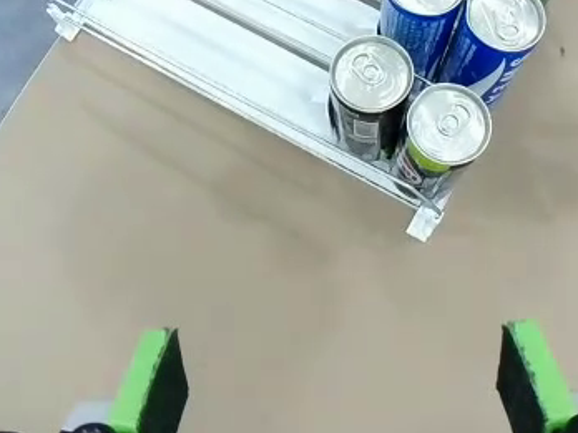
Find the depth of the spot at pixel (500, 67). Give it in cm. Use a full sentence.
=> In this image, the depth of the spot at pixel (500, 67) is roughly 35.0 centimeters.
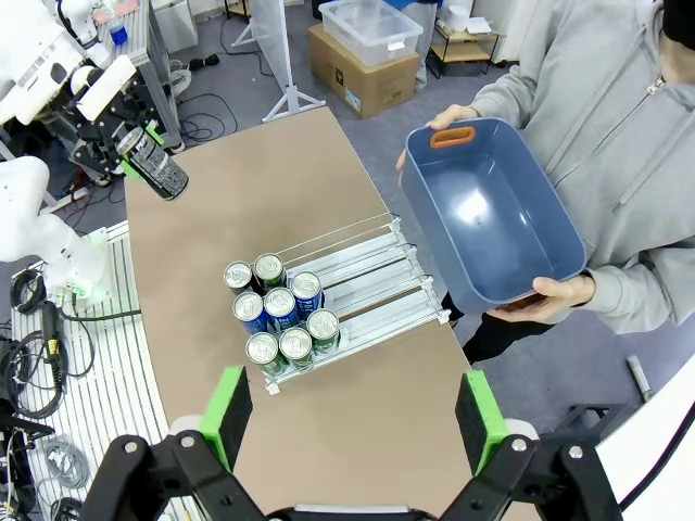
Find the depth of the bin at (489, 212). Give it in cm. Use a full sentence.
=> In this image, the depth of the bin at (489, 212) is roughly 62.9 centimeters.
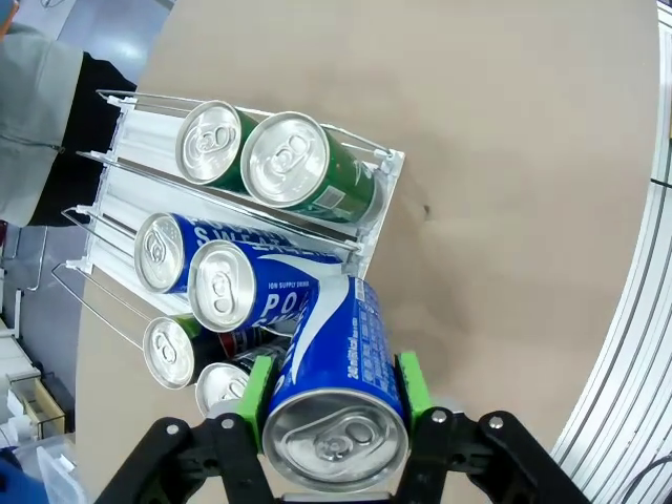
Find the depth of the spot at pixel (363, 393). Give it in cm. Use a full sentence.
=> In this image, the depth of the spot at pixel (363, 393) is roughly 11.0 centimeters.
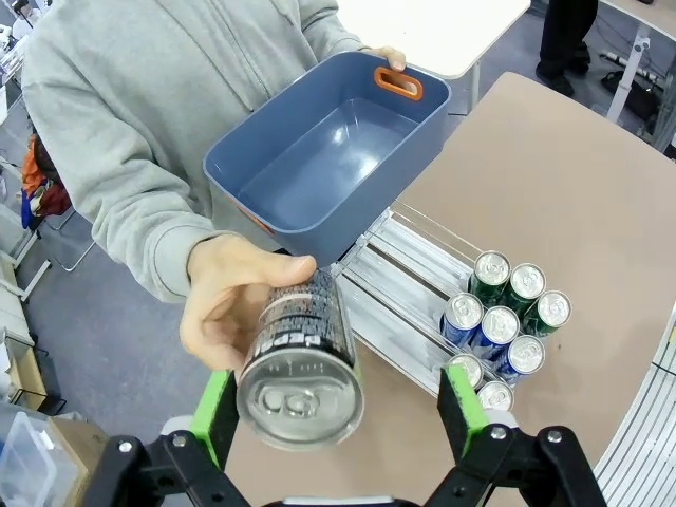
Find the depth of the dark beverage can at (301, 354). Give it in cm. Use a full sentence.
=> In this image, the depth of the dark beverage can at (301, 354) is roughly 15.5 centimeters.
